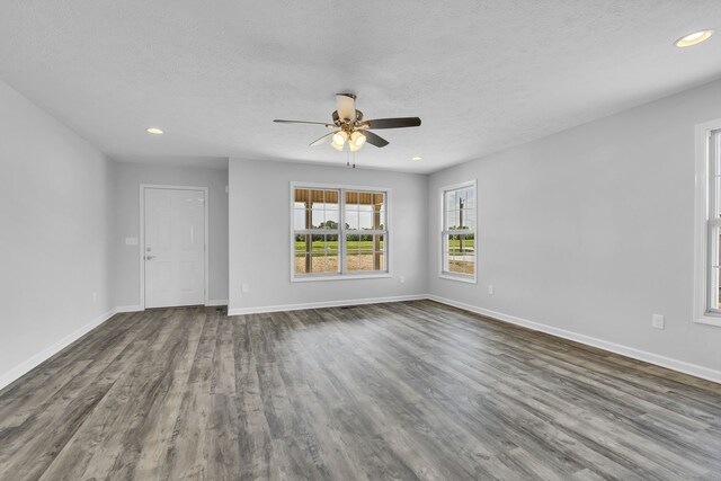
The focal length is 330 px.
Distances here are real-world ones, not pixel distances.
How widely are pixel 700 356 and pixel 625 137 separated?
2.14 metres

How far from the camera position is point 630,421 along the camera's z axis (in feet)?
7.00

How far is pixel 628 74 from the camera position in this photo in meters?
2.63

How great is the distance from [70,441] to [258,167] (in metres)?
4.14

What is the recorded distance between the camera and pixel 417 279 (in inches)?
258

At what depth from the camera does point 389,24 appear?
78.4 inches

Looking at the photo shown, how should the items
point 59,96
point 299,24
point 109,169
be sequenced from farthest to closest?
point 109,169
point 59,96
point 299,24

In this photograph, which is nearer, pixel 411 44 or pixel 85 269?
pixel 411 44

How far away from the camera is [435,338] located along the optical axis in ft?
13.0

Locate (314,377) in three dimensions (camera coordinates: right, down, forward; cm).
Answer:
(-40, 120, 286)

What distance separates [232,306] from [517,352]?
4.05 meters

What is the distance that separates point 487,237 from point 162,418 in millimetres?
4672

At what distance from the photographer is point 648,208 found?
3193 mm

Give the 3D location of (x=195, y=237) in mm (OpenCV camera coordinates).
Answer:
(-2954, -60, 5852)

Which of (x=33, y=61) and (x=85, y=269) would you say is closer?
(x=33, y=61)

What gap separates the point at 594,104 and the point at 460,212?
2.94 m

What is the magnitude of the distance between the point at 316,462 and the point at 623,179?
384 centimetres

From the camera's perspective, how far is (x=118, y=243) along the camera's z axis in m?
5.39

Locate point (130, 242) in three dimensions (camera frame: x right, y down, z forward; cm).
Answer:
(-385, 4, 546)

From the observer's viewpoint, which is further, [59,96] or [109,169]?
[109,169]

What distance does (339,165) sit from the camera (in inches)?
225

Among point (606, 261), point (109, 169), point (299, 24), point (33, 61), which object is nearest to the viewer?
point (299, 24)

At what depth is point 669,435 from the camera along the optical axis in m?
1.99
